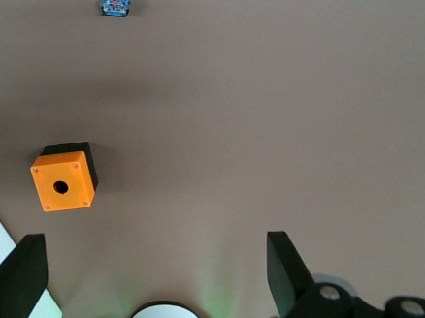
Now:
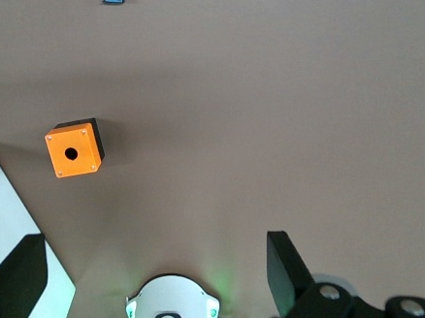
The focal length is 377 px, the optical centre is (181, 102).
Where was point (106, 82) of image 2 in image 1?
[102, 104]
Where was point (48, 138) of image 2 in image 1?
[34, 169]
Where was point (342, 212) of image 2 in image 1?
[352, 248]
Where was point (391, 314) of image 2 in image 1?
on the gripper
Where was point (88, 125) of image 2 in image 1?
[81, 155]
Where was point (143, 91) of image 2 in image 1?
[145, 116]
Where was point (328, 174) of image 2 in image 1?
[343, 209]
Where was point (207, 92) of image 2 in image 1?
[218, 120]
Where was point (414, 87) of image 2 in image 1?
out of view
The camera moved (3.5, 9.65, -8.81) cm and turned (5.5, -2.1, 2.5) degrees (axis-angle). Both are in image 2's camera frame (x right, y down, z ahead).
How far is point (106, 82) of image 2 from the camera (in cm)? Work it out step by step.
In image 1: (102, 104)
Lens distortion: small
With the camera's turn undone = (102, 104) rotated by (-5.5, 2.1, -2.5) degrees = (117, 143)
Shift in y = 143 - 82 = 61 px
Pixels from centre = 143 - 102 = 41 px
Depth = (focal length * move down - pixels from centre * move ahead) / shift = (377 * 9.65 - 41 * (-8.81)) / 61 = (3638.05 - (-361.21)) / 61 = 3999.26 / 61 = 65.6 cm
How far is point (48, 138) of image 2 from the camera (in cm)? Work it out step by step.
In image 1: (34, 169)
Lens distortion: small
With the camera's turn undone = (34, 169) rotated by (-5.5, 2.1, -2.5) degrees = (50, 212)
Shift in y = 212 - 138 = 74 px
Pixels from centre = 212 - 102 = 110 px
Depth = (focal length * move down - pixels from centre * move ahead) / shift = (377 * 9.65 - 110 * (-8.81)) / 74 = (3638.05 - (-969.1)) / 74 = 4607.15 / 74 = 62.3 cm
